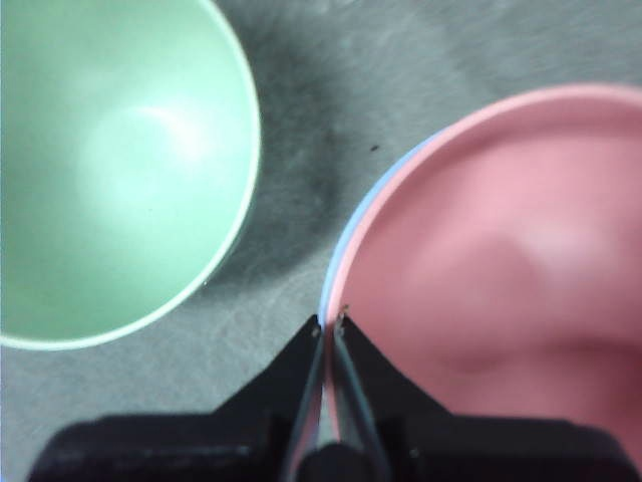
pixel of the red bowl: (502,272)
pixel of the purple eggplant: not found
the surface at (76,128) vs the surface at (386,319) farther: the surface at (76,128)
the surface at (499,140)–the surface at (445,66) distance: 9 cm
